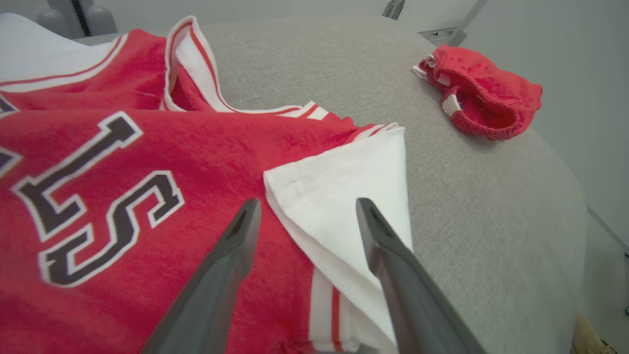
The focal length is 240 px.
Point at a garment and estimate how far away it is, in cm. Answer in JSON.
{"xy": [129, 176], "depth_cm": 11.0}
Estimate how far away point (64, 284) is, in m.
0.09
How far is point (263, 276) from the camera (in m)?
0.11
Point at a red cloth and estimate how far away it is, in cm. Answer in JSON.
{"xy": [499, 99], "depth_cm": 25.6}
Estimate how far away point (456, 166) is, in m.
0.23
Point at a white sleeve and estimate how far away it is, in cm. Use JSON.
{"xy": [315, 186], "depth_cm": 13.3}
